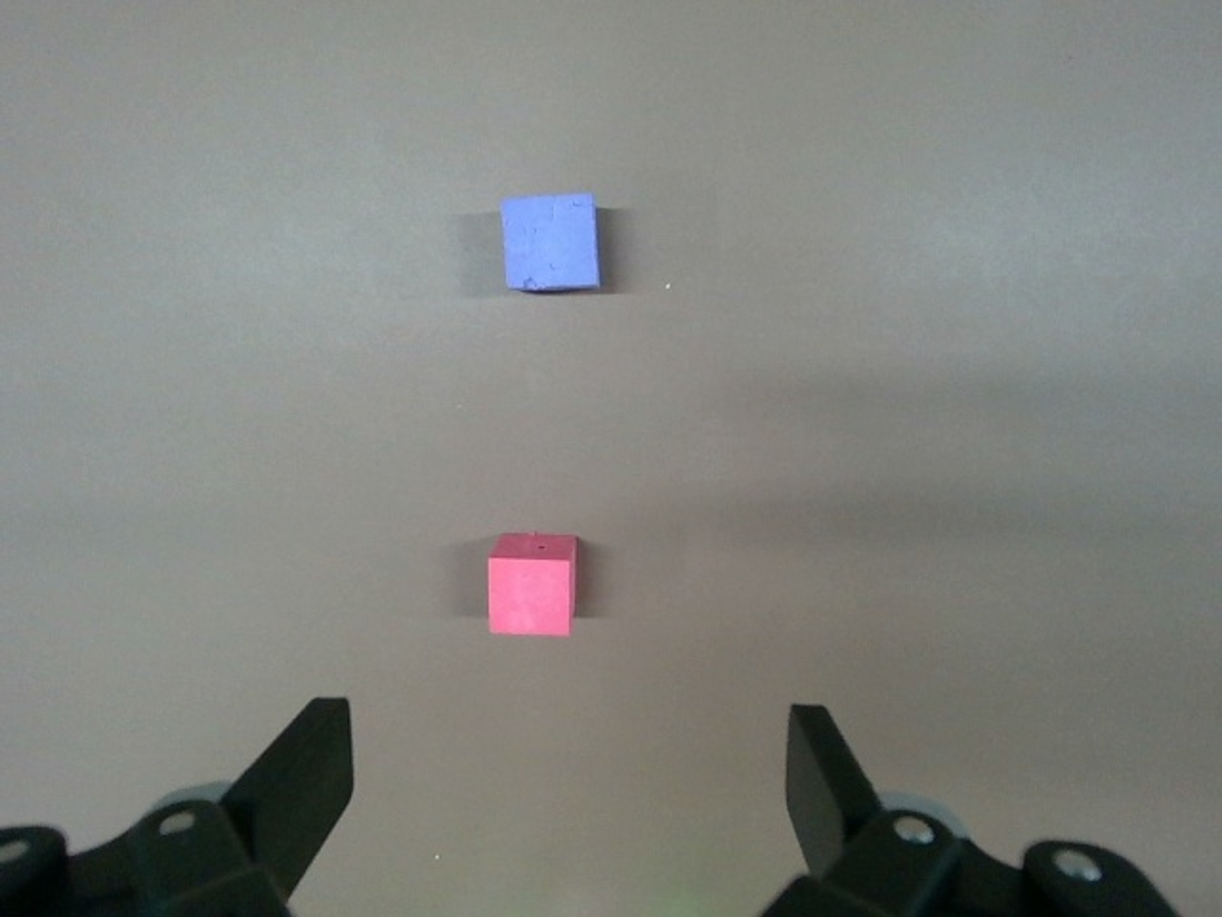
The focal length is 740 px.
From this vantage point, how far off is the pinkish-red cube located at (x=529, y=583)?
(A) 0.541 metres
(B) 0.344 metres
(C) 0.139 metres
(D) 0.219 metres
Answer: (A)
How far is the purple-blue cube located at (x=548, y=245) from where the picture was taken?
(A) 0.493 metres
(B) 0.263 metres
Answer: (A)
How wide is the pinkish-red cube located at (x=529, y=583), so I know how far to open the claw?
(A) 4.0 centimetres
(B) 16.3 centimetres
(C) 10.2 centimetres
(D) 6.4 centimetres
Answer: (D)
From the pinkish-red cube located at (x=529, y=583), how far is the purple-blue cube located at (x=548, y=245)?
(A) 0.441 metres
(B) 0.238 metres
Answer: (B)
